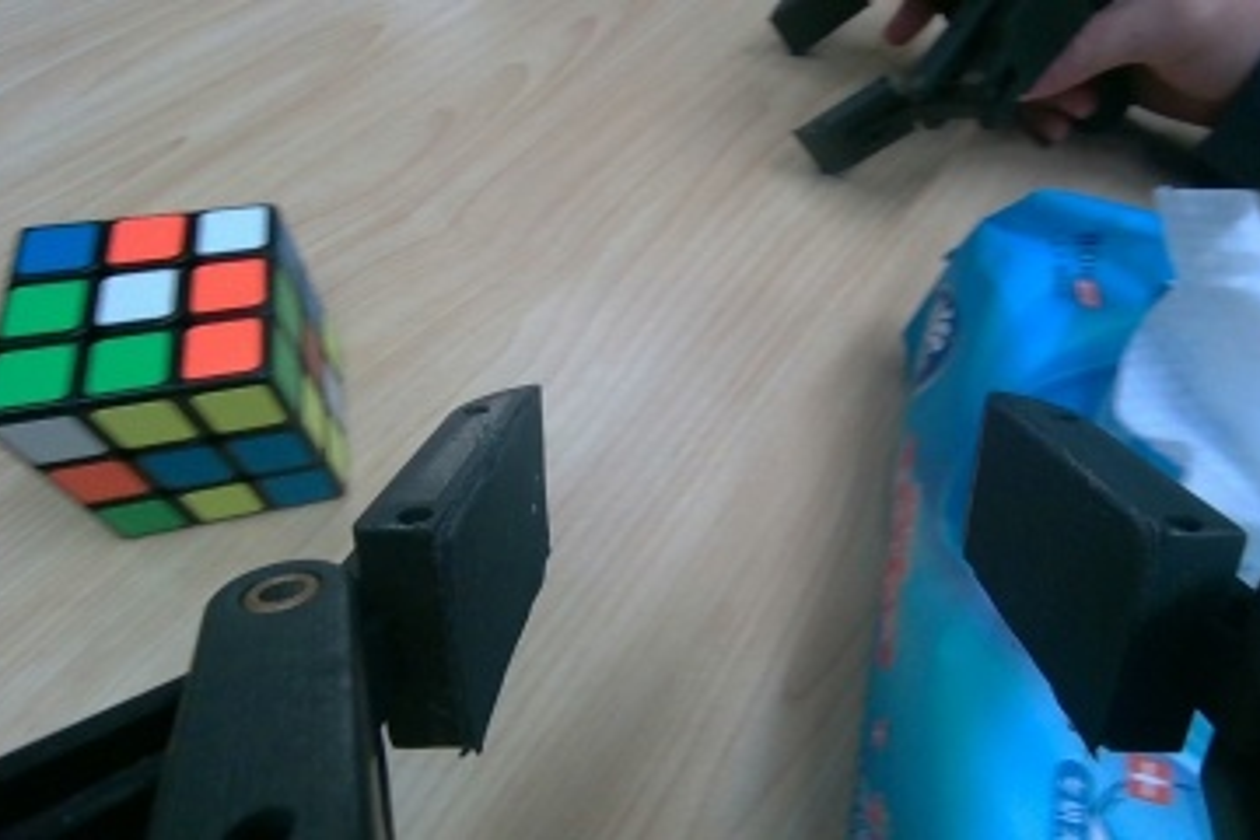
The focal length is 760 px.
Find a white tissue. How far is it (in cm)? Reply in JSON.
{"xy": [1258, 362], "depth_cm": 14.3}
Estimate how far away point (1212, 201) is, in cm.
15.0
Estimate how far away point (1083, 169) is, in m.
0.32
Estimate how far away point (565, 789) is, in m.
0.17
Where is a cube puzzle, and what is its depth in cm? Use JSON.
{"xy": [162, 393], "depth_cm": 15.7}
